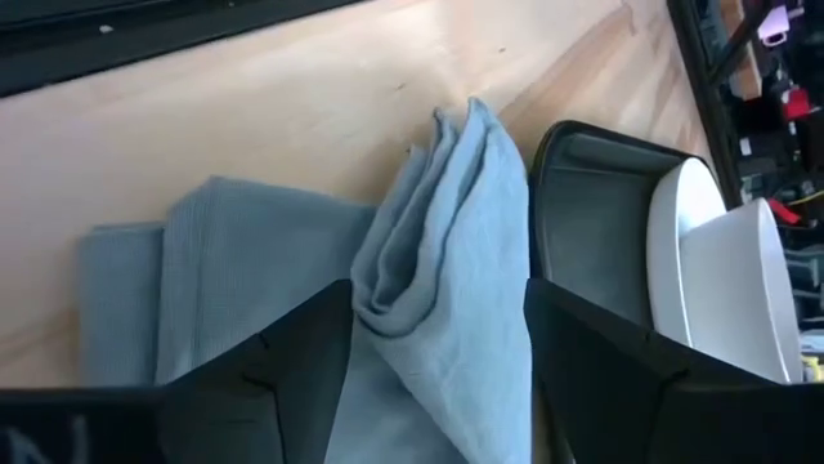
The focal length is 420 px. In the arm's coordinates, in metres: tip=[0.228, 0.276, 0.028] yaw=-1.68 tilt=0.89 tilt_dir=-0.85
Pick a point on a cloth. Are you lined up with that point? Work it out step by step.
Cloth: at (425, 271)
Spot straight below the gripper: (439, 302)
Offset right in the image ≈ -0.003 m
Offset up in the image ≈ 0.008 m
Image right, in the arm's axes = (cos(yaw), sin(yaw)) = (cos(-1.68), sin(-1.68)) = (-0.109, -0.994)
Image up, in the arm's axes = (-sin(yaw), cos(yaw)) = (0.994, -0.109)
Move = offset right * image right + offset up * image up = -0.003 * (-0.109, -0.994) + 0.008 * (0.994, -0.109) = (0.008, 0.002) m
Goal = tip + move = (0.228, 0.276) + (0.008, 0.002) = (0.236, 0.278) m
Length of the move = sqrt(0.008^2 + 0.002^2) = 0.008 m
Lined up (within 0.02 m)? 0.008 < 0.02, so yes
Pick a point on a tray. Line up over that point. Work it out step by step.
Tray: at (586, 213)
Spot straight below the gripper: (439, 302)
Offset right in the image ≈ 0.175 m
Offset up in the image ≈ 0.068 m
Image right, in the arm's axes = (cos(yaw), sin(yaw)) = (cos(-1.68), sin(-1.68)) = (-0.109, -0.994)
Image up, in the arm's axes = (-sin(yaw), cos(yaw)) = (0.994, -0.109)
Move = offset right * image right + offset up * image up = 0.175 * (-0.109, -0.994) + 0.068 * (0.994, -0.109) = (0.049, -0.181) m
Goal = tip + move = (0.228, 0.276) + (0.049, -0.181) = (0.277, 0.095) m
Length of the move = sqrt(0.049^2 + (-0.181)^2) = 0.188 m
Lined up to begin with (within 0.02 m)? 0.188 >= 0.02, so no
